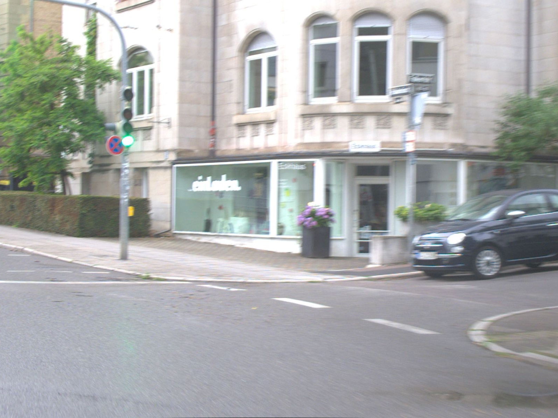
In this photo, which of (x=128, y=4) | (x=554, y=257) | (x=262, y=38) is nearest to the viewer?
(x=554, y=257)

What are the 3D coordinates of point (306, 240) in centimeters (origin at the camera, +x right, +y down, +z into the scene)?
(65, 73, 2781)

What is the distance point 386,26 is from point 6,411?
20932 mm

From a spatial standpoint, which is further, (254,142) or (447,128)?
(254,142)

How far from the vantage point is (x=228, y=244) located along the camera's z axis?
30.4 metres

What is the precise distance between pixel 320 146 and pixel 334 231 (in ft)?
8.79

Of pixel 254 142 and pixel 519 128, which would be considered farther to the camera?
pixel 254 142

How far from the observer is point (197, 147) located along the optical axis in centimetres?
3269

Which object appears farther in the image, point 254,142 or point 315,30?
point 254,142

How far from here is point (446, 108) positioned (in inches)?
1107

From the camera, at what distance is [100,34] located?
131ft

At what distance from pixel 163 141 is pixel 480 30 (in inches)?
384

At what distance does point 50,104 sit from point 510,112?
587 inches

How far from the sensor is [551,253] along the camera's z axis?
20.7 m

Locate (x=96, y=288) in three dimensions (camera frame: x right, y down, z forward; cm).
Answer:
(-297, 129, 1945)

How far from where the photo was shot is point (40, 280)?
20.8 metres

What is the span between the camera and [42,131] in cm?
3468

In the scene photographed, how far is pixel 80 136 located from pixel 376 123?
11333 mm

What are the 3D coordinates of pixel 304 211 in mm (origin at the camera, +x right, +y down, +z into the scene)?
(618, 67, 28706)

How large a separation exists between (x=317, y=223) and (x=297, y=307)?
10.2 metres

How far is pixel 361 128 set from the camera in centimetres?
2802

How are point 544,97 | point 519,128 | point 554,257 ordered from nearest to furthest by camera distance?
point 554,257, point 519,128, point 544,97

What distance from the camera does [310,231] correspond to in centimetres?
2686
